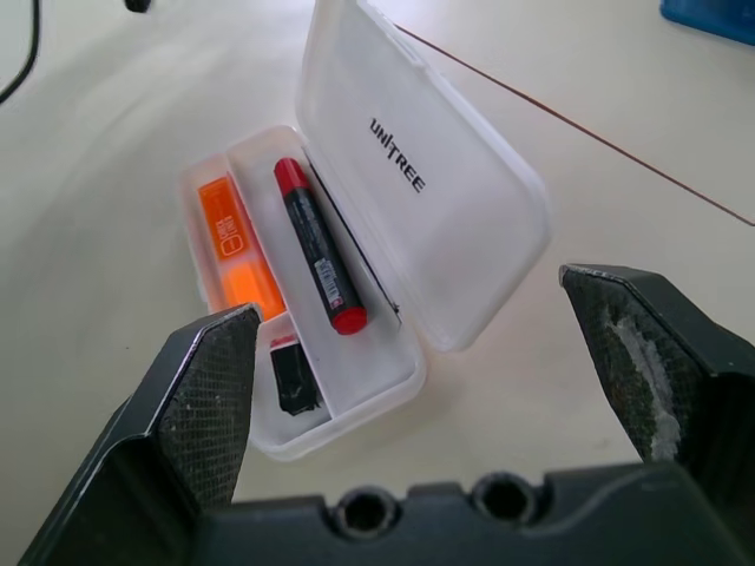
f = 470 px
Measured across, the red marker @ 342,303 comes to 1.6cm.
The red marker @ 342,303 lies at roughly 22.5cm from the camera.
